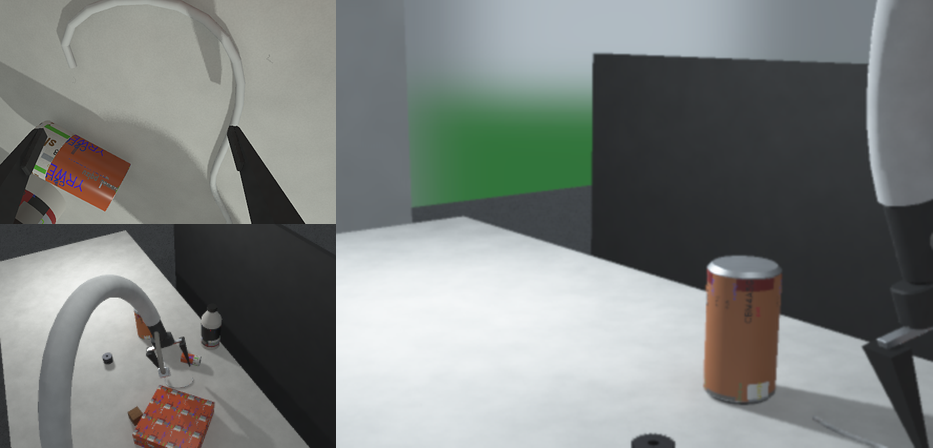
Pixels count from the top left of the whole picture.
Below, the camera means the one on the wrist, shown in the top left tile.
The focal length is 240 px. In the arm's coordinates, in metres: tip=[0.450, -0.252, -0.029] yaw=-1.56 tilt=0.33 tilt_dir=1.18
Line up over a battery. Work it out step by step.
Battery: pixel (79, 166)
Where the gripper would land: (155, 100)
Gap right in the image: about -0.039 m
Gap up in the image: about -0.038 m
Image right, in the arm's axes = (cos(yaw), sin(yaw)) = (cos(-1.56), sin(-1.56)) = (0.011, -1.000)
Image up, in the arm's axes = (-sin(yaw), cos(yaw)) = (1.000, 0.011)
Move = gap right * image right + gap up * image up = -0.039 * (0.011, -1.000) + (-0.038) * (1.000, 0.011) = (-0.038, 0.039) m
Goal = tip + move = (0.450, -0.252) + (-0.038, 0.039) = (0.412, -0.213) m
Distance to move = sqrt((-0.038)^2 + 0.039^2) = 0.054 m
Lined up already (within 0.02 m)? 0.054 >= 0.02, so no
